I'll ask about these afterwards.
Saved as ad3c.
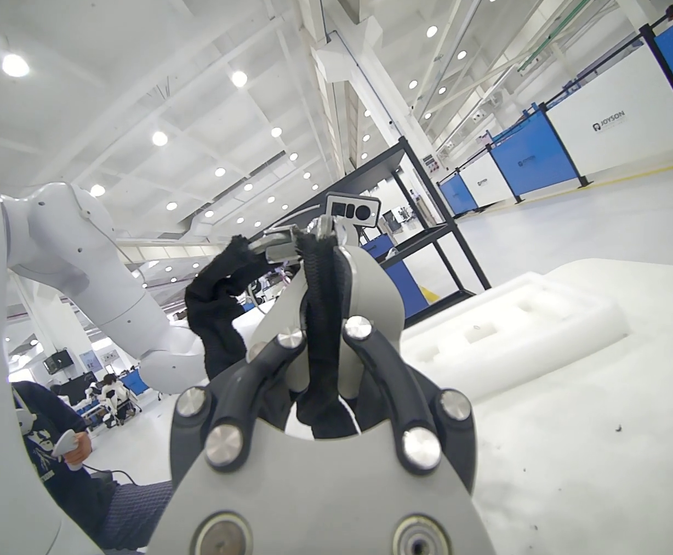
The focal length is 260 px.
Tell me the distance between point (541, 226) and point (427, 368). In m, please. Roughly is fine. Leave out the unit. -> 2.9
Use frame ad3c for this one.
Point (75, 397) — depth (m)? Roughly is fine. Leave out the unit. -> 4.1
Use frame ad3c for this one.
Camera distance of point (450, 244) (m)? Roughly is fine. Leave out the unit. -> 3.7
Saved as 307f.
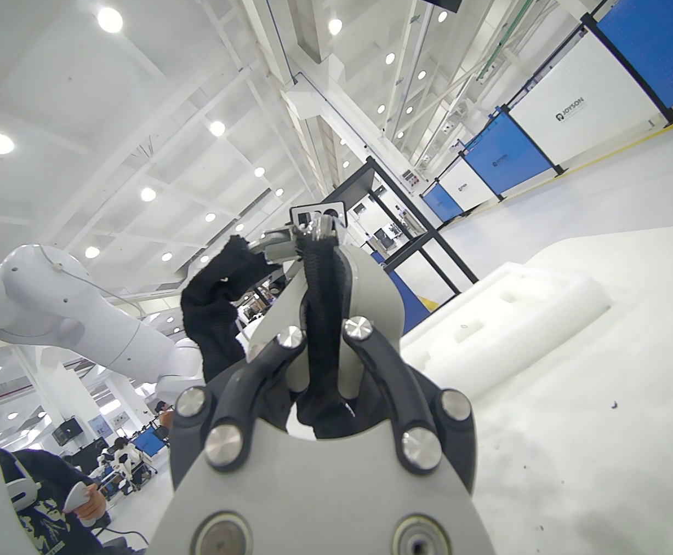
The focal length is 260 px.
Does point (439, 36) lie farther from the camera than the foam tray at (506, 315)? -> Yep
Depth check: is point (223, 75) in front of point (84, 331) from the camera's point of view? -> Nope
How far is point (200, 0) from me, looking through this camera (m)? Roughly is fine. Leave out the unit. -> 2.8
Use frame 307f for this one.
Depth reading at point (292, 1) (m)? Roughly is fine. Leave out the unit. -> 3.4
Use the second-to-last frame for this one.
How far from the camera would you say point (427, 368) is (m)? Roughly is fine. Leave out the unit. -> 0.4
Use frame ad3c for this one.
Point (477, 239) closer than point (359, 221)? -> Nope
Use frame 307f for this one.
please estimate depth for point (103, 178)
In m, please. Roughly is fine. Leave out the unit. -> 3.9
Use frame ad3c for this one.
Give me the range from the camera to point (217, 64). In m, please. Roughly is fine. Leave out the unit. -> 3.7
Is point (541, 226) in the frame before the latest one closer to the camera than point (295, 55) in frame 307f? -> Yep
